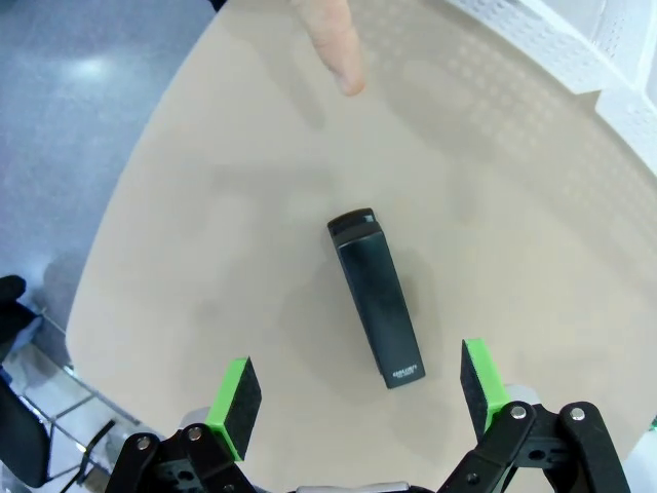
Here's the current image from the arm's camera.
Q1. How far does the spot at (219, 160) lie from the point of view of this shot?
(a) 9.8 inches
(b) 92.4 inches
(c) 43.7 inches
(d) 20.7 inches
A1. a

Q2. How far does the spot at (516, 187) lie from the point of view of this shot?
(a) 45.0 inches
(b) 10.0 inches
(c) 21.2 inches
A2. b

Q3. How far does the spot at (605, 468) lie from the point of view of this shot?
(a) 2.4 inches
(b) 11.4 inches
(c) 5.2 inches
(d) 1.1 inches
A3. a

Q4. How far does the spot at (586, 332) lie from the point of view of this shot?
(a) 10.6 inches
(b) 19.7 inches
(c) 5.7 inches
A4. a

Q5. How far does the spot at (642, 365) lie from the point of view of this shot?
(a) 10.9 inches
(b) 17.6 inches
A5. a

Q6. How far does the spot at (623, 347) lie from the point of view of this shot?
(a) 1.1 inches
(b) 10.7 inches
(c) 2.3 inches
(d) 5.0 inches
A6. b

